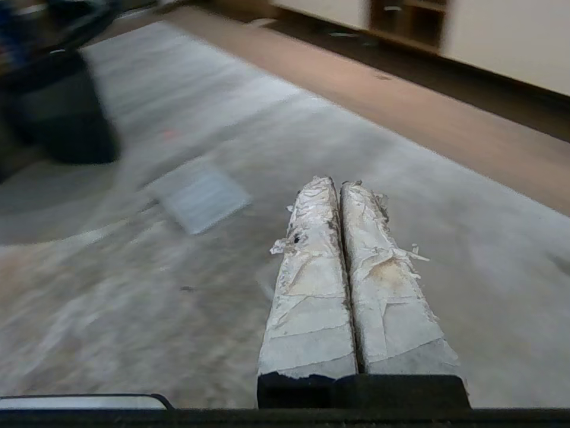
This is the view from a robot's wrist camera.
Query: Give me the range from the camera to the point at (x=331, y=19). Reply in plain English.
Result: The depth is 168.0 cm.
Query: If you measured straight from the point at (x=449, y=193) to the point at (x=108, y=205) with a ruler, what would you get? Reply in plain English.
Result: They're about 95.0 cm apart.
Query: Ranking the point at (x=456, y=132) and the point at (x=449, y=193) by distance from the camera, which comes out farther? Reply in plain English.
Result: The point at (x=456, y=132) is further away.
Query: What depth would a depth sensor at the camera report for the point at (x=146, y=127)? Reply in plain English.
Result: Depth: 138.9 cm.
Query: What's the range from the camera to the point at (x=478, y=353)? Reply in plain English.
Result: That's 70.4 cm.
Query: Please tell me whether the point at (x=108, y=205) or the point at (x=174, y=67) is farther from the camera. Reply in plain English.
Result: The point at (x=174, y=67) is farther.
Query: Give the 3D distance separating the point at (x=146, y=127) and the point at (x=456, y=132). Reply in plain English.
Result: It comes to 106.2 cm.
